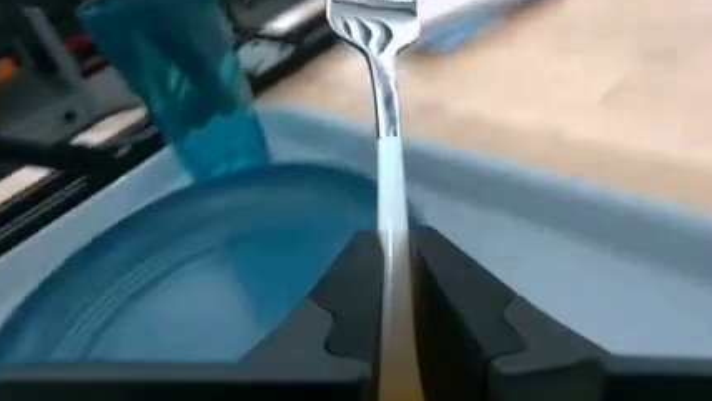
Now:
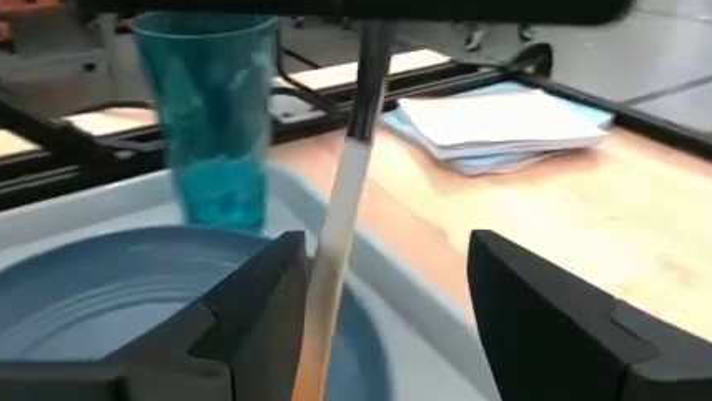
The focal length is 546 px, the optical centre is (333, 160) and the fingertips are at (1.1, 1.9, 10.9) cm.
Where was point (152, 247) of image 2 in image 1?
[175, 211]
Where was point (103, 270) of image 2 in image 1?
[139, 245]
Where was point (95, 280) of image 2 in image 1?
[134, 255]
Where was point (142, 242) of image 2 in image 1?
[164, 209]
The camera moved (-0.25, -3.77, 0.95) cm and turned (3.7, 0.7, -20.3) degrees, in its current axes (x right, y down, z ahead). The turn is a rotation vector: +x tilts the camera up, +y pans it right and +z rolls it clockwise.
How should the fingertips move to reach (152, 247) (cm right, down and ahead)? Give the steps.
Match in image 1: (175, 211)
Lens distortion: small
Corrected for the turn = (175, 211) rotated by (-3.7, -0.7, 20.3) degrees = (153, 186)
Disparity in y = 186 − 247 = -61 px
Pixels from centre = 186 − 160 = 26 px
Depth = (focal length × move down − pixels from centre × move ahead) ÷ disparity = (546 × (-3.77) − 26 × 0.95) ÷ (-61) = (-2058.42 − 24.7) ÷ (-61) = -2083.12 ÷ (-61) = 34.1 cm
Right of the camera = (x − centre x) × depth ÷ focal length = (152 − 333) × 34.1 ÷ 546 = -11.3 cm
Down from the camera = (y − centre y) × depth ÷ focal length = (247 − 160) × 34.1 ÷ 546 = 5.4 cm
From the fingertips = (right, down, depth) − fingertips = (-11.3, 5.4, 34.1) − (1.1, 1.9, 10.9) = (-12.4, 3.5, 23.2) cm
Would the fingertips close on that exact spot? no
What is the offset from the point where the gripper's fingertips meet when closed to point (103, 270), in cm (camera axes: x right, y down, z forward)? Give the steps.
Match in image 1: (139, 245)
Lens distortion: small
Corrected for the turn = (139, 245) rotated by (-3.7, -0.7, 20.3) degrees = (106, 206)
Disparity in y = 206 − 270 = -64 px
Pixels from centre = 206 − 160 = 46 px
Depth = (focal length × move down − pixels from centre × move ahead) ÷ disparity = (546 × (-3.77) − 46 × 0.95) ÷ (-64) = (-2058.42 − 43.7) ÷ (-64) = -2102.12 ÷ (-64) = 32.8 cm
Right of the camera = (x − centre x) × depth ÷ focal length = (103 − 333) × 32.8 ÷ 546 = -13.8 cm
Down from the camera = (y − centre y) × depth ÷ focal length = (270 − 160) × 32.8 ÷ 546 = 6.6 cm
From the fingertips = (right, down, depth) − fingertips = (-13.8, 6.6, 32.8) − (1.1, 1.9, 10.9) = (-14.9, 4.7, 21.9) cm
Would the fingertips close on that exact spot? no
